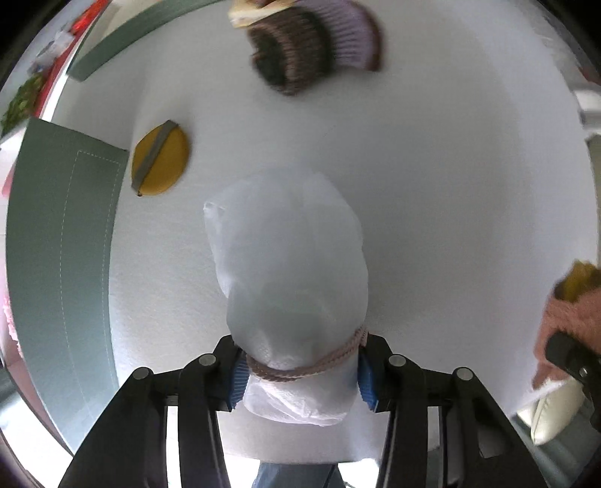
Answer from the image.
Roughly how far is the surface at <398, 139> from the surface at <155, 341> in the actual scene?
About 228 millimetres
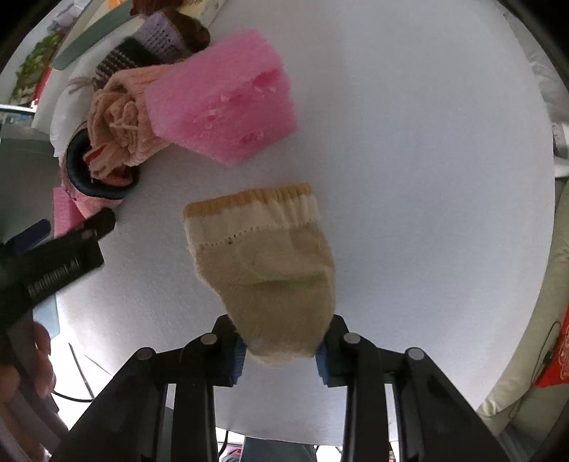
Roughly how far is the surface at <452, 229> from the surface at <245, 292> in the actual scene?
About 142 millimetres
